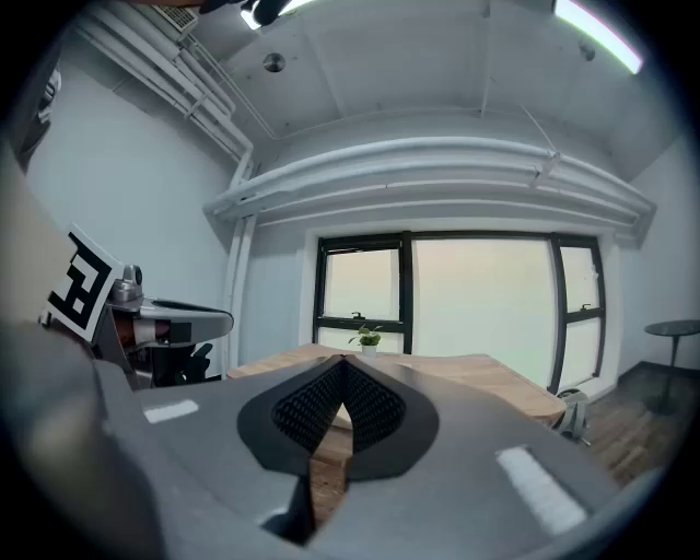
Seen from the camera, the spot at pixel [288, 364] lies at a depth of 0.82 meters.
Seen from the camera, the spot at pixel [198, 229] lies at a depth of 1.35 meters.
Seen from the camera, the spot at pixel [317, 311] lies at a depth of 1.65 meters.
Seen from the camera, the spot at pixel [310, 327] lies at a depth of 1.55 meters.
